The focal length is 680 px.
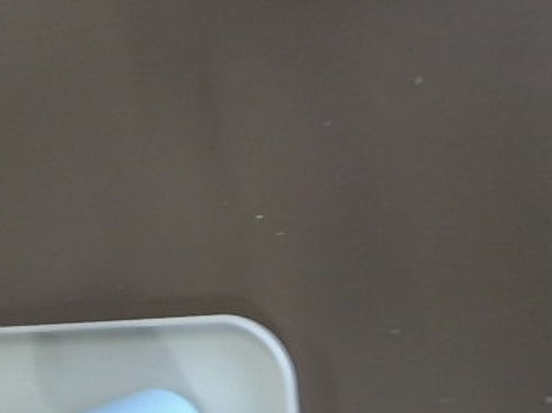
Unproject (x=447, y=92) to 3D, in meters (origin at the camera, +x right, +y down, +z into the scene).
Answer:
(0.074, -0.049, 0.287)

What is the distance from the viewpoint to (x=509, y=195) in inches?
11.06

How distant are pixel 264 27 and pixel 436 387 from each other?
180mm

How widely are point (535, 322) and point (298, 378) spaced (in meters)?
0.112

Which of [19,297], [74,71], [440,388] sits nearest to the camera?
[440,388]

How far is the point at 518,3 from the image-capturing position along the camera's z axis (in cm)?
27.3

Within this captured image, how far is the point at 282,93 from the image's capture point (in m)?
0.313

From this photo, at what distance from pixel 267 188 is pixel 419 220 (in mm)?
73

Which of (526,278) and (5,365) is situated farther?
(5,365)

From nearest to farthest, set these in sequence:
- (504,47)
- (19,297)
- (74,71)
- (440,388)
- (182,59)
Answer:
(504,47) < (440,388) < (182,59) < (74,71) < (19,297)

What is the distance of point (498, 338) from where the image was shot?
0.943 feet

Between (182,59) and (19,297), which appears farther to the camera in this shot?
(19,297)

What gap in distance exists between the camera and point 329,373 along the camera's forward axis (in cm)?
31.7

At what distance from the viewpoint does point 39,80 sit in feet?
1.181

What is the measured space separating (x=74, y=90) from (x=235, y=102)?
0.288 feet

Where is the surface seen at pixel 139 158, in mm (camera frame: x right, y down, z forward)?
(-67, -24, 343)

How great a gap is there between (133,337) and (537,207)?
0.206m

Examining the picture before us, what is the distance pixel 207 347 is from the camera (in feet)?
1.105

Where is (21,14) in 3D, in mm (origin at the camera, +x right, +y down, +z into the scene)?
(-129, -98, 360)

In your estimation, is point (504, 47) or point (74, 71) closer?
point (504, 47)

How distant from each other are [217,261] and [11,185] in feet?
0.403

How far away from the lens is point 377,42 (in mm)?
296

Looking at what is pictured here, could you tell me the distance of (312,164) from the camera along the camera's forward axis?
0.311 meters
